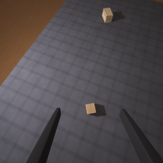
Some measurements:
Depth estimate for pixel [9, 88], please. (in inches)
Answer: 10.0 in.
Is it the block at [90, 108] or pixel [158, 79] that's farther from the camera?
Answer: Pixel [158, 79].
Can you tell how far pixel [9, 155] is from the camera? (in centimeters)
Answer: 20.0 cm.
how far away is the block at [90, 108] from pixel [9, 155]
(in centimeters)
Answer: 22.9 cm.
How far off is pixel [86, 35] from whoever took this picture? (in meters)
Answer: 0.318 m.
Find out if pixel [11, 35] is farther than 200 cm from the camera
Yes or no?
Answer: No.
